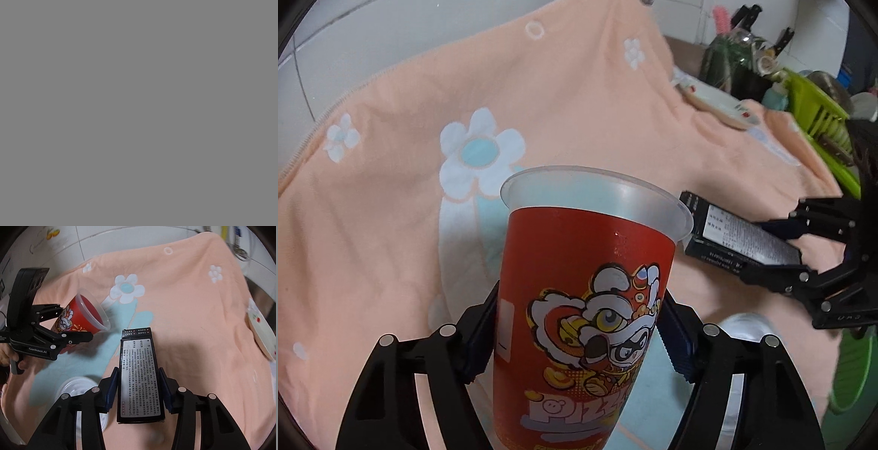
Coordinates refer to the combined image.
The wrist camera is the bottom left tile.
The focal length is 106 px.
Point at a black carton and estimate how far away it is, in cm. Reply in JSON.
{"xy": [139, 377], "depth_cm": 10.2}
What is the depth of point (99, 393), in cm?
7.4
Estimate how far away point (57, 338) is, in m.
0.104
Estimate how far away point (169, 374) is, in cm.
14.4
